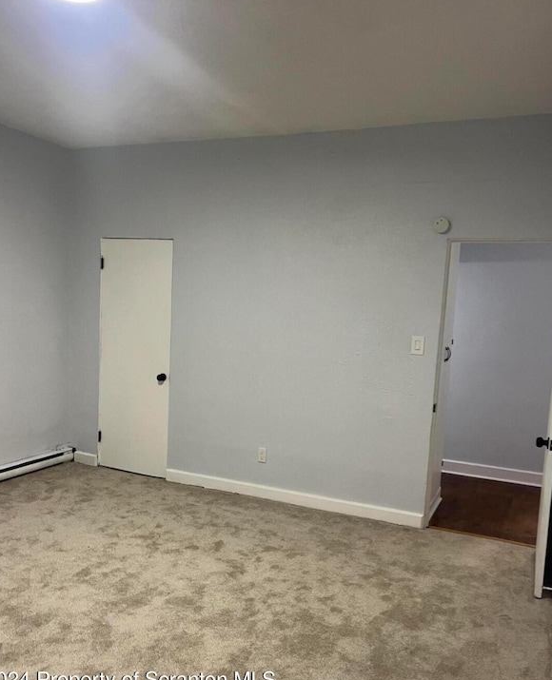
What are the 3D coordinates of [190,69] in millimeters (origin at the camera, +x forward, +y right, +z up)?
(2609, -412, 1308)

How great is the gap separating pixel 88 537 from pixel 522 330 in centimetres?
391

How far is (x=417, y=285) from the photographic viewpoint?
11.3 feet

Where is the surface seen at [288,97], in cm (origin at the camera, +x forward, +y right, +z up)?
(294, 7, 132)

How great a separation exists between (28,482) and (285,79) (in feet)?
10.9

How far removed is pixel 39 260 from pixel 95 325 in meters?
0.67

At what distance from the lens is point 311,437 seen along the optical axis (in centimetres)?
379

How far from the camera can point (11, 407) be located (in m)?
4.11

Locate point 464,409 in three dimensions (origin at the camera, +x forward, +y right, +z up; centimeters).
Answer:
(510, 177, -65)

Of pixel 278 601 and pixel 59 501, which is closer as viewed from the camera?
pixel 278 601

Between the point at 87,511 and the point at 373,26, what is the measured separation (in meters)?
3.24

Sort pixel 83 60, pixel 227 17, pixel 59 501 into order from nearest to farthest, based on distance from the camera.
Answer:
pixel 227 17, pixel 83 60, pixel 59 501

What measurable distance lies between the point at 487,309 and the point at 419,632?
3.26 m

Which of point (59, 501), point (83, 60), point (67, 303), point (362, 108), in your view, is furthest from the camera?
point (67, 303)

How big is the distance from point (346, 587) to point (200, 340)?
204cm

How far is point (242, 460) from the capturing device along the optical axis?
4.02 metres

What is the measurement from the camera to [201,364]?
4097 millimetres

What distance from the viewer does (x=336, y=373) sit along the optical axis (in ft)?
12.1

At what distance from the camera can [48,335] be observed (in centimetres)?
440

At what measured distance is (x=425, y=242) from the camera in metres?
3.41

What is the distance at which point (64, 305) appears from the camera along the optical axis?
14.9 feet

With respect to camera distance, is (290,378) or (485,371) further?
(485,371)

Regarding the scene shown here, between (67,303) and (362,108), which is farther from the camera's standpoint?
(67,303)
